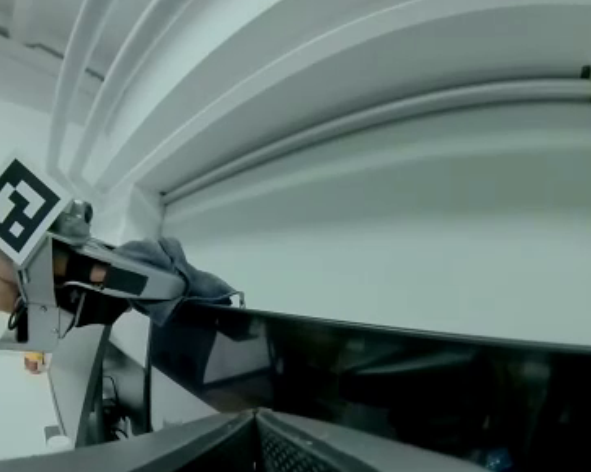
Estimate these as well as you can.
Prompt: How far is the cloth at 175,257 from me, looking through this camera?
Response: It's roughly 22.1 cm from the lens.

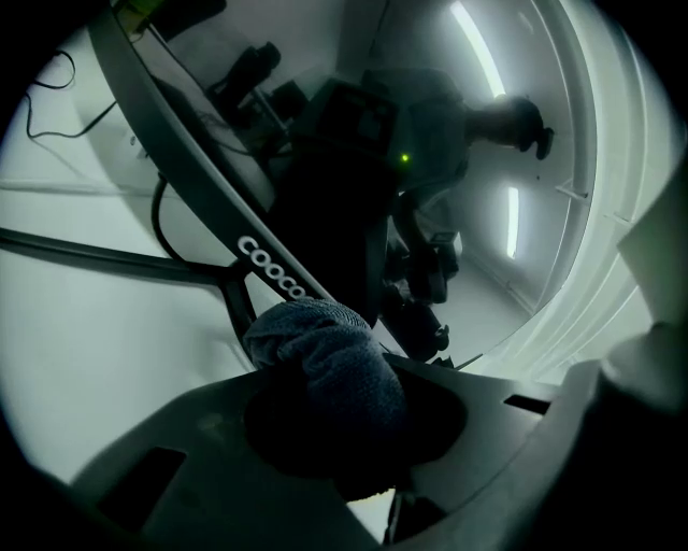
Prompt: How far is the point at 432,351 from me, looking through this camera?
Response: It's roughly 113.6 cm from the lens.

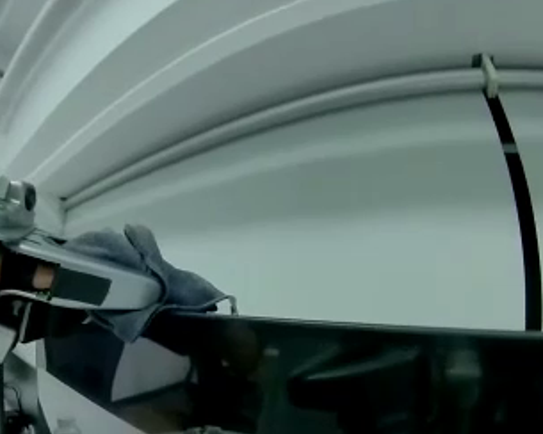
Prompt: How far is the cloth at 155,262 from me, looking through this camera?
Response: It's roughly 17.9 cm from the lens.

